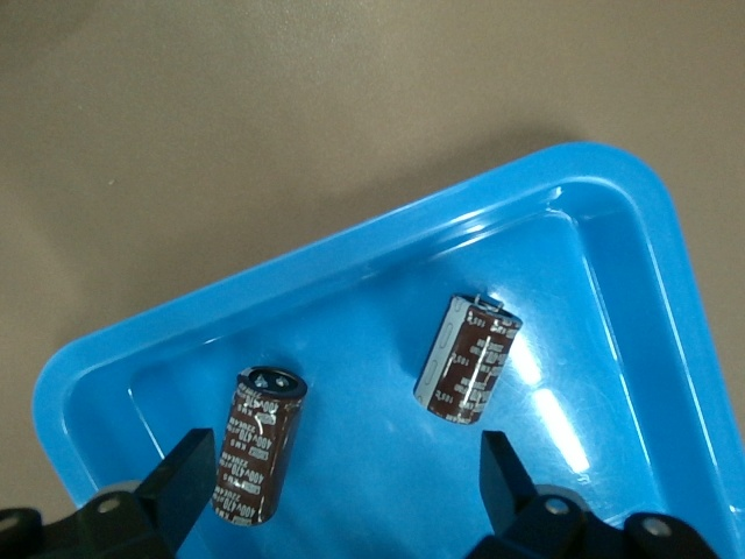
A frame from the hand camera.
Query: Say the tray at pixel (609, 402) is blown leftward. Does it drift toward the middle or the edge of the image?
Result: the middle
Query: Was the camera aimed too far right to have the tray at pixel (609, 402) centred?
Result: no
